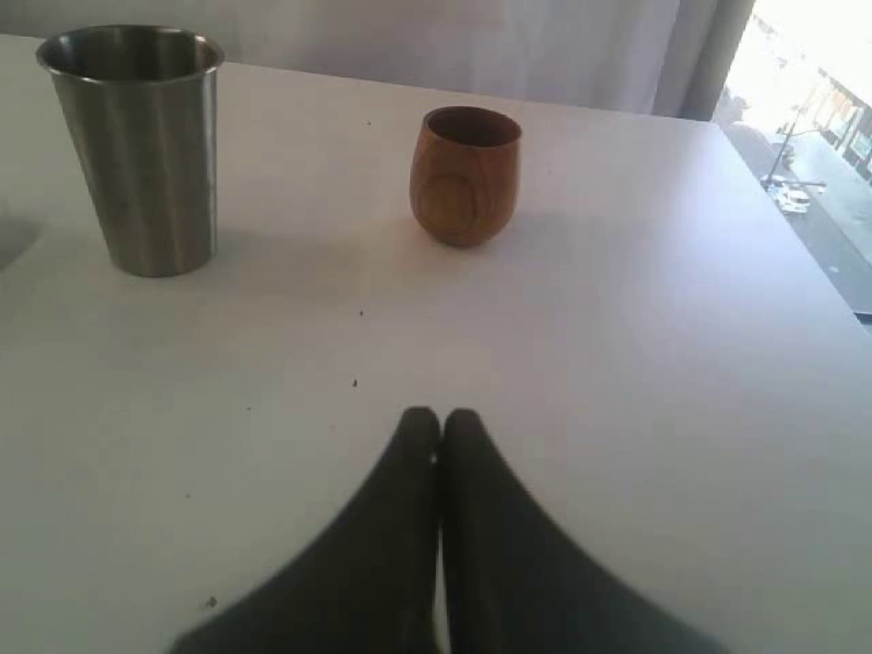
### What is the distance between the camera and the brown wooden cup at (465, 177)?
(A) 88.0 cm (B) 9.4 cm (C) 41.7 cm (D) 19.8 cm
C

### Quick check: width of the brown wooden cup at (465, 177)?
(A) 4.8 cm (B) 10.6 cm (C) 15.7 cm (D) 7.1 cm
D

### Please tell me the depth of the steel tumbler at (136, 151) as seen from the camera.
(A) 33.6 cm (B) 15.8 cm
A

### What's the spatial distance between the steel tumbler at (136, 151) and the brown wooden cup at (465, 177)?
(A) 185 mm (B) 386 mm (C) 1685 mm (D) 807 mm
A

